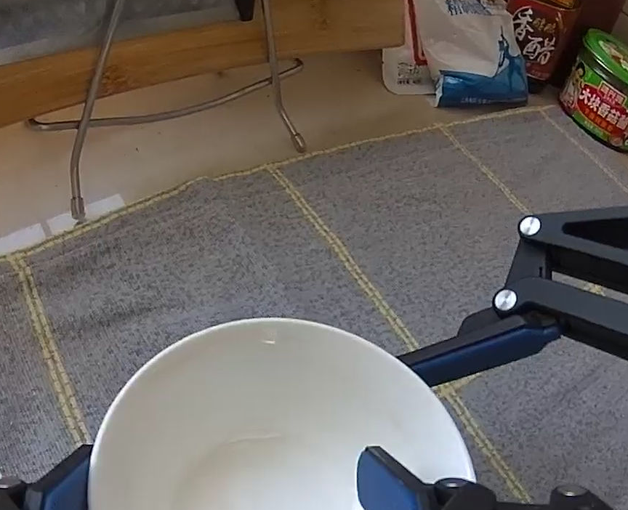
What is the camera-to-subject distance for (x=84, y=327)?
0.713 feet

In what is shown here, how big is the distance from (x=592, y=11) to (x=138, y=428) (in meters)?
0.549

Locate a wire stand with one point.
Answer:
(183, 43)

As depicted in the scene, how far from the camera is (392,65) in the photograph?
0.419 meters

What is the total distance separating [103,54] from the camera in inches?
9.04

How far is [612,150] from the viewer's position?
1.520ft

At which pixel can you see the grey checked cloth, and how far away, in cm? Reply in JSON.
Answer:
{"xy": [241, 246], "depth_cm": 26.4}

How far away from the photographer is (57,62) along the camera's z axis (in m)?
0.223

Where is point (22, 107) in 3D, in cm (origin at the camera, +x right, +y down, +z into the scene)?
(-13.2, -7.4, 22.2)

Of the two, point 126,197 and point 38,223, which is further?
point 126,197

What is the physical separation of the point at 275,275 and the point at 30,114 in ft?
0.463

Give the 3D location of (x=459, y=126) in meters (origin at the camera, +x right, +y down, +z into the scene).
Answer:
(0.113, -0.100, 0.401)

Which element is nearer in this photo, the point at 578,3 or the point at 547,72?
the point at 578,3

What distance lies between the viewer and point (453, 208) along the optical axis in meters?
0.330

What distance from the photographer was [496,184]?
36.1 cm

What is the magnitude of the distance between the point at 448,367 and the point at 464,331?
0.012 m

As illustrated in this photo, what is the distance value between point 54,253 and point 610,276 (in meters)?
0.234

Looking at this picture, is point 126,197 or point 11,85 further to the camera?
point 126,197

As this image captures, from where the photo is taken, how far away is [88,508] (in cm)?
11.6
